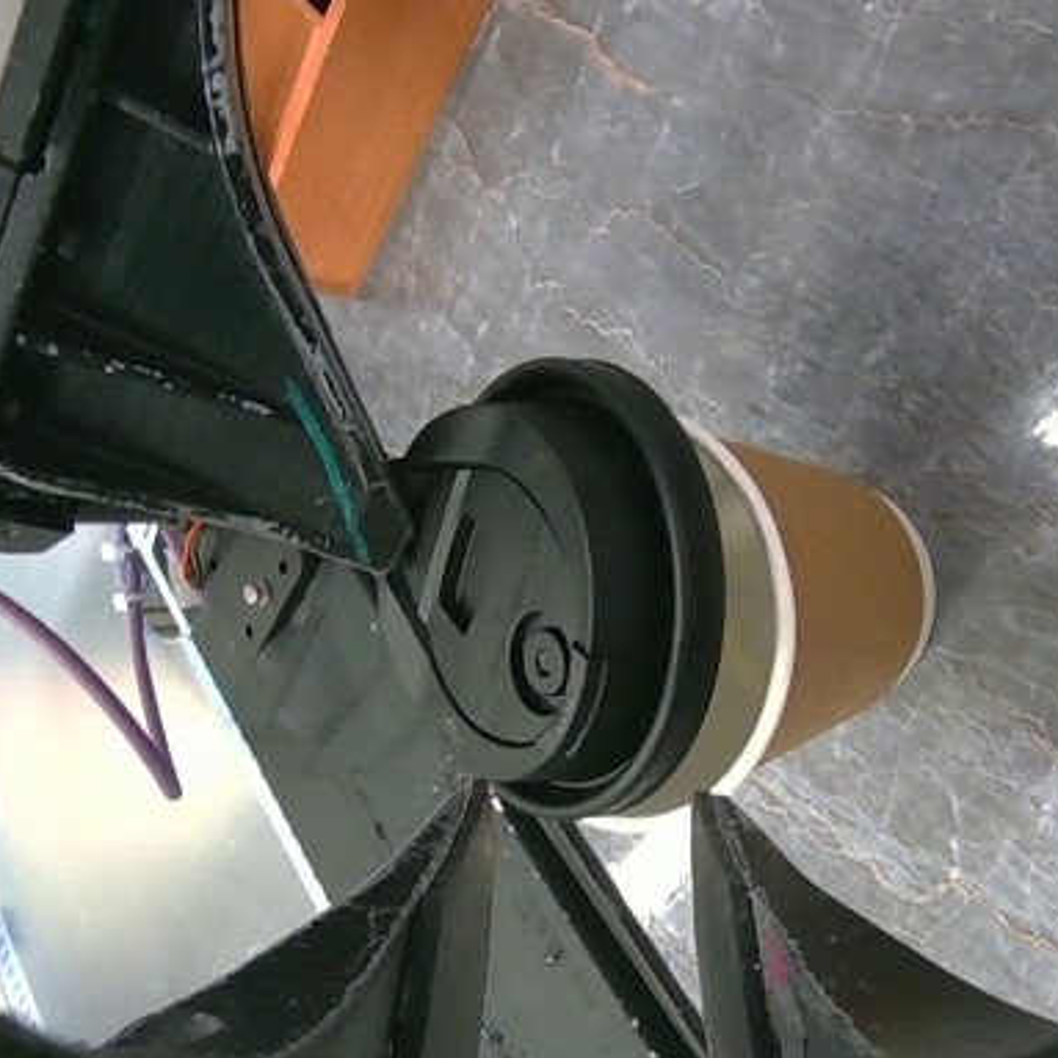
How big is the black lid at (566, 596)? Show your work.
Actual span ≈ 8.4 cm
Opposite edges: (555, 362), (578, 817)
Span in the image = √((578 - 555)² + (817 - 362)²) = 456 px
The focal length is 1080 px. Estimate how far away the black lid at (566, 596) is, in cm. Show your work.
Distance from the camera = focal length × actual span / span in the image = 1080 × 8.4 / 456 = 19.9 cm
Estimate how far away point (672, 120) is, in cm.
31.0
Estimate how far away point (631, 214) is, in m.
0.323
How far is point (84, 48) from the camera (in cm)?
14.4
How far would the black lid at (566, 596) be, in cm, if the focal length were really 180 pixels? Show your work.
Distance from the camera = focal length × actual span / span in the image = 180 × 8.4 / 456 = 3.3 cm
